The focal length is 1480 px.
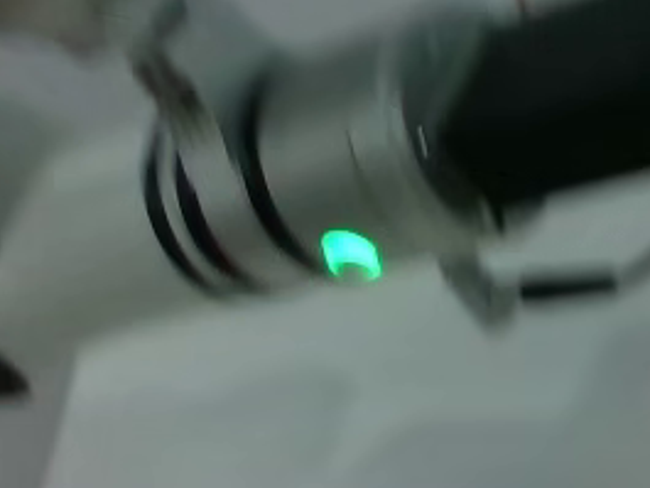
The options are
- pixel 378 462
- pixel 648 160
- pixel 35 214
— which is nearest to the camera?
pixel 648 160

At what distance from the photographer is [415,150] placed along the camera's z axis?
327mm

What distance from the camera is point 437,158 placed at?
328mm

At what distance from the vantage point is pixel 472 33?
1.097 feet

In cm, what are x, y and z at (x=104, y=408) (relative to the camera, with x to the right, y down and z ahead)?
(-8.5, 6.4, 57.5)

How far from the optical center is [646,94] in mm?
301

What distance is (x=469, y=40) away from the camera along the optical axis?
0.333 metres

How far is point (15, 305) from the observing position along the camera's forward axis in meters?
0.397

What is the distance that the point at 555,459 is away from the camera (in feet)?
1.541

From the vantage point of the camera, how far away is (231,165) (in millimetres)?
349

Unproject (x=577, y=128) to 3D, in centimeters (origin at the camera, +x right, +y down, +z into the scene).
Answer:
(5.3, -2.4, 31.2)

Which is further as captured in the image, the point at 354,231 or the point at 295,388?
the point at 295,388

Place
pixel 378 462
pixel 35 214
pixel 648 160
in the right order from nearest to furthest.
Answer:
pixel 648 160 < pixel 35 214 < pixel 378 462

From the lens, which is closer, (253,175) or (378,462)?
(253,175)

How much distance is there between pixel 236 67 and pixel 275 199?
3.4 cm

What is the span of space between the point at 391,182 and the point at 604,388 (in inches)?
7.46

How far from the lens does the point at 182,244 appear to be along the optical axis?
1.196 feet

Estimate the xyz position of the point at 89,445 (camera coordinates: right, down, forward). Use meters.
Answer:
(-0.088, 0.075, 0.557)

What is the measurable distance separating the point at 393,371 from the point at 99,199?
0.626ft

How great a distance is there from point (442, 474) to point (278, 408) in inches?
3.27

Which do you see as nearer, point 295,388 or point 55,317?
point 55,317

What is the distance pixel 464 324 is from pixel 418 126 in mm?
233

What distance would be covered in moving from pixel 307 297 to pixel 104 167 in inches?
9.07
